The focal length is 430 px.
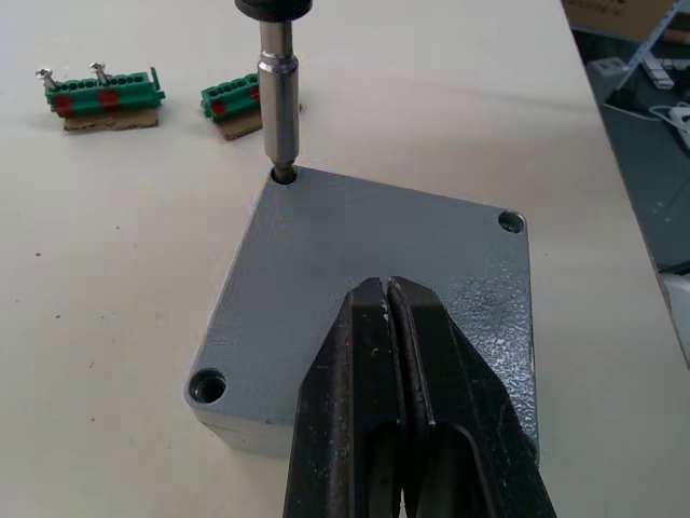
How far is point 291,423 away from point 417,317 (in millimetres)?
35

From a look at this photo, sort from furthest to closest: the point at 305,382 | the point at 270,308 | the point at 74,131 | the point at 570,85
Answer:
the point at 570,85 > the point at 74,131 > the point at 270,308 > the point at 305,382

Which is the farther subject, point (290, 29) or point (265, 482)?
point (265, 482)

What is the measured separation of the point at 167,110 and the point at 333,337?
0.177 metres

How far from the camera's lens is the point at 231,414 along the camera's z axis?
8.8 cm

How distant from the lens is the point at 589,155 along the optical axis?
9.31 inches

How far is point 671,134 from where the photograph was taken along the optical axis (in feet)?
4.323

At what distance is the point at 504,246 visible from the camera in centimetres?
11.8

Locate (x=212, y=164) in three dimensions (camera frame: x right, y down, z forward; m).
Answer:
(-0.062, -0.043, 0.197)

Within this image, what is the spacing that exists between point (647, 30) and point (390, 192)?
1.478m

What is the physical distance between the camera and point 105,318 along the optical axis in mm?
153

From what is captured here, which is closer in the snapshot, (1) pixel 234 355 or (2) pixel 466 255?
(1) pixel 234 355

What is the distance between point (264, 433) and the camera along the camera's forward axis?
98mm

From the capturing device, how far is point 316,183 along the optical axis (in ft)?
0.394

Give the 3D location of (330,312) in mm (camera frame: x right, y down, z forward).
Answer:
(-4, 13, 102)

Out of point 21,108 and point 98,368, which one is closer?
point 98,368

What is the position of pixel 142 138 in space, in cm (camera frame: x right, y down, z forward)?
(-9.7, -5.6, 20.1)

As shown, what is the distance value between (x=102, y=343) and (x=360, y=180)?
0.107 m

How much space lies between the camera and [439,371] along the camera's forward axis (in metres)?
0.065

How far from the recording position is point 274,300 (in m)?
0.102

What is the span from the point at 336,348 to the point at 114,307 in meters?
0.113

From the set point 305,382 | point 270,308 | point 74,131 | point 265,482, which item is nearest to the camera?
point 305,382
